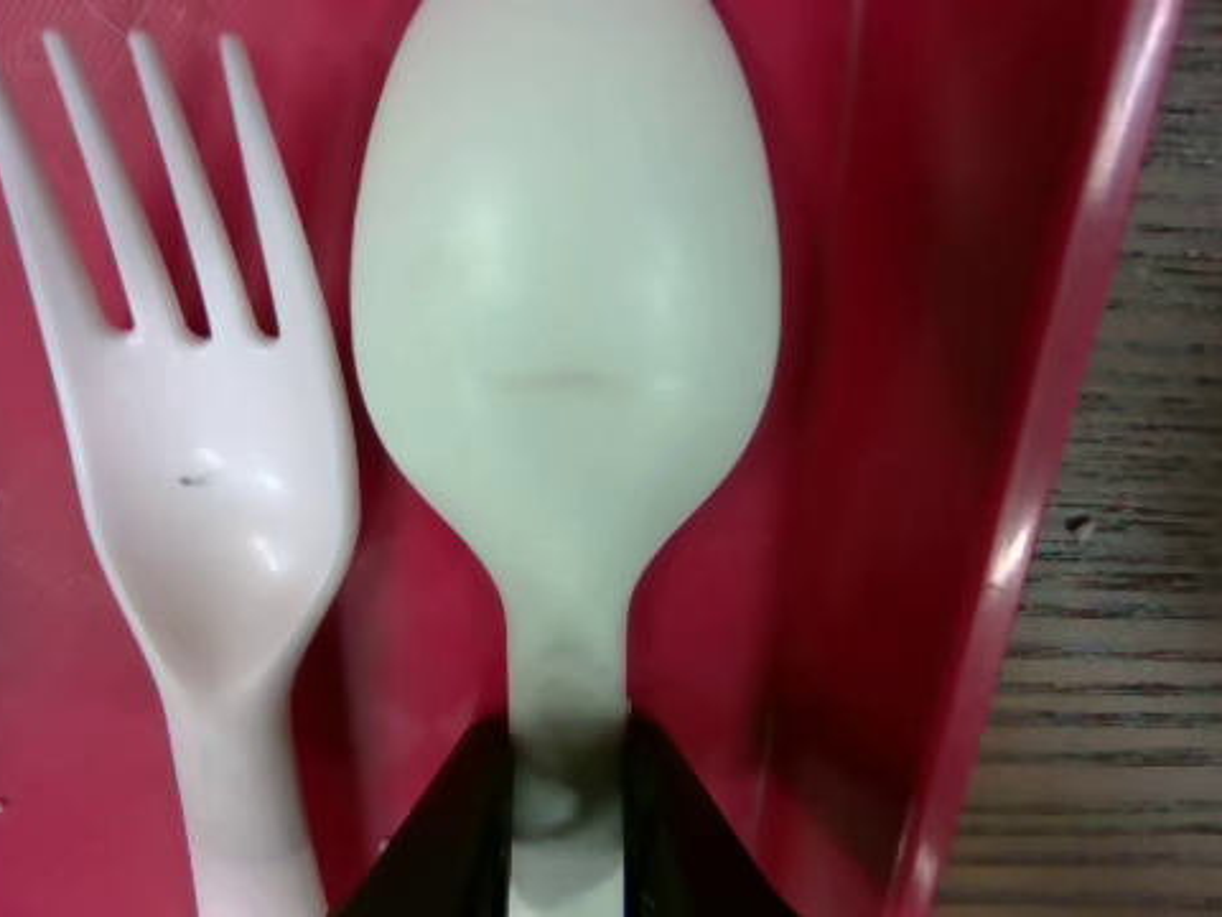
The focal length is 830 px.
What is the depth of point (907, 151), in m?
0.066
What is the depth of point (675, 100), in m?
0.062
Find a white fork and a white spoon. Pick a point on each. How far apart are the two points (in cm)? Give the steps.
White fork: at (204, 434), depth ≈ 7.2 cm
White spoon: at (561, 284), depth ≈ 6.5 cm
Gap in the image plane ≈ 3.3 cm
Depth gap = 7.2 − 6.5 = 0.7 cm
Total distance = √(gap in the image plane² + depth gap²) = √(3.3² + 0.7²) = 3.4 cm
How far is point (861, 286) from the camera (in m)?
0.073
